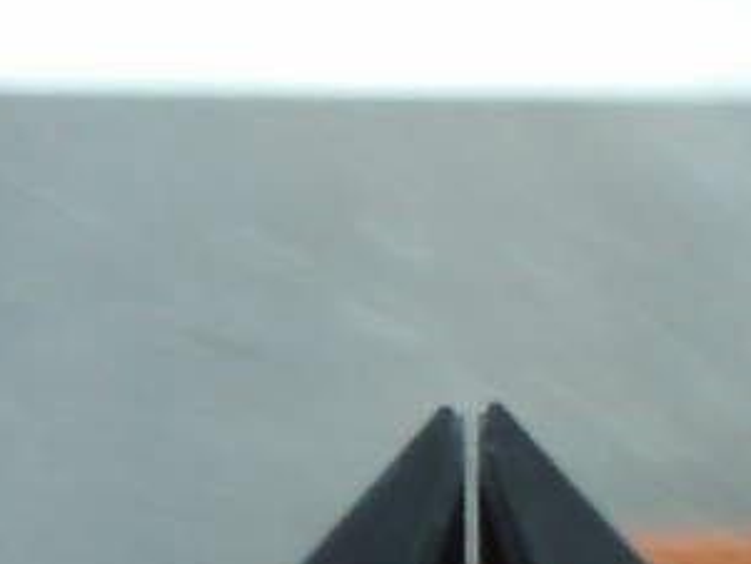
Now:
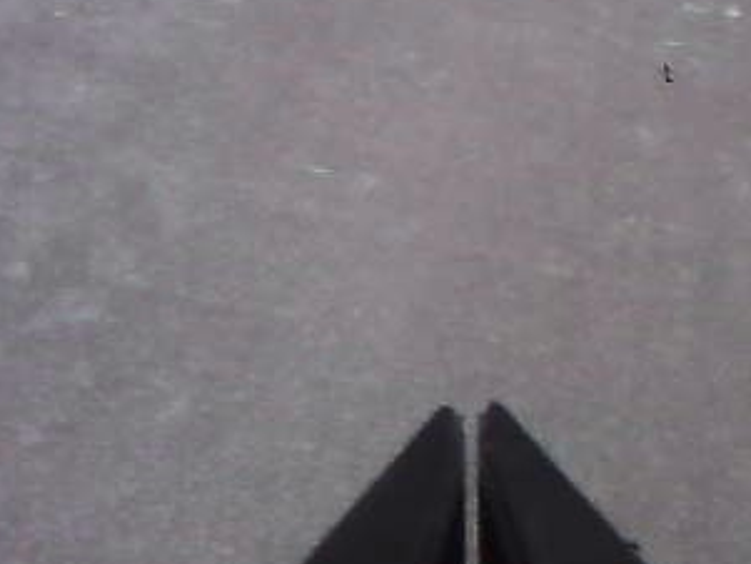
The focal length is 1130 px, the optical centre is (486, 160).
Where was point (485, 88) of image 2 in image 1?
[41, 414]
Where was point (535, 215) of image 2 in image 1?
[94, 550]
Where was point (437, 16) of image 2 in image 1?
out of view
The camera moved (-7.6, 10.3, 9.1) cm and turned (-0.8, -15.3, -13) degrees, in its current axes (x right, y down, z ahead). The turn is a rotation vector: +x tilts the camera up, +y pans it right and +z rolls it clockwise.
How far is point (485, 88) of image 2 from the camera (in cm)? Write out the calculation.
Match in image 1: (41, 414)
Lens distortion: small
Without the rotation = (41, 414) rotated by (0.8, 15.3, 13) degrees = (322, 314)
Disparity in y = 314 - 88 = 226 px
Pixels from centre = 314 - 160 = 154 px
Depth = (focal length * move down - pixels from centre * move ahead) / disparity = (1130 * 10.3 - 154 * 9.1) / 226 = (11639 - 1401.4) / 226 = 10237.6 / 226 = 45.3 cm
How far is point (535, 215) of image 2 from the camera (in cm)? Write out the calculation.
Match in image 1: (94, 550)
Lens distortion: small
Without the rotation = (94, 550) rotated by (0.8, 15.3, 13) degrees = (339, 450)
Disparity in y = 450 - 215 = 235 px
Pixels from centre = 450 - 160 = 290 px
Depth = (focal length * move down - pixels from centre * move ahead) / disparity = (1130 * 10.3 - 290 * 9.1) / 235 = (11639 - 2639) / 235 = 9000 / 235 = 38.3 cm
